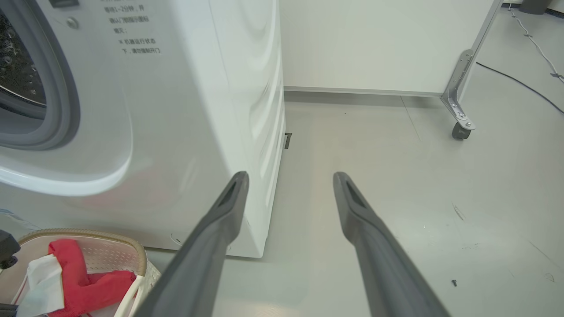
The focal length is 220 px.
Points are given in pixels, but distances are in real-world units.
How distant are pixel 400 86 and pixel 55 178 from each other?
0.969 metres

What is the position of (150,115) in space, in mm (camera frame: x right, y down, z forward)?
(-121, -53, 200)

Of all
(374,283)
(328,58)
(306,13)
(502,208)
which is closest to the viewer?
(374,283)

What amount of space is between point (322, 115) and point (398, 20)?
37.3 cm

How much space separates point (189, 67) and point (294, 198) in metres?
0.461

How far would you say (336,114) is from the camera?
855mm

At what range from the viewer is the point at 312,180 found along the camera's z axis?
0.627 meters

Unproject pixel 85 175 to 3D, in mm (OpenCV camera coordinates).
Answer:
(-293, 5, 318)

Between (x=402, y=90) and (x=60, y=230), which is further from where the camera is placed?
(x=402, y=90)

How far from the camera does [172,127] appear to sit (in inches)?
8.19

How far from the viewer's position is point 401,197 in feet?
1.878

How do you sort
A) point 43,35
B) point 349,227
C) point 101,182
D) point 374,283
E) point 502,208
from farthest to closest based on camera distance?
point 502,208
point 101,182
point 43,35
point 349,227
point 374,283

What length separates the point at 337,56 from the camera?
0.730m

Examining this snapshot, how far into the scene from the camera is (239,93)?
10.47 inches

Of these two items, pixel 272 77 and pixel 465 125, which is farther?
pixel 465 125

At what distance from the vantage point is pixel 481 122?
0.773 m

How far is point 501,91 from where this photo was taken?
0.922 m

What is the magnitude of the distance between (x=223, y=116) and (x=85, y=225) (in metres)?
0.407

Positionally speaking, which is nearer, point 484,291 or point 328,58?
point 484,291

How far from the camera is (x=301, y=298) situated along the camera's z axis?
41.9cm

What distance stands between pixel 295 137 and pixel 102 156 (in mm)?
579

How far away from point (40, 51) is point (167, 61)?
131mm

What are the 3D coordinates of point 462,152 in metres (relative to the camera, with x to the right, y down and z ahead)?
(0.587, -0.064, 0.673)
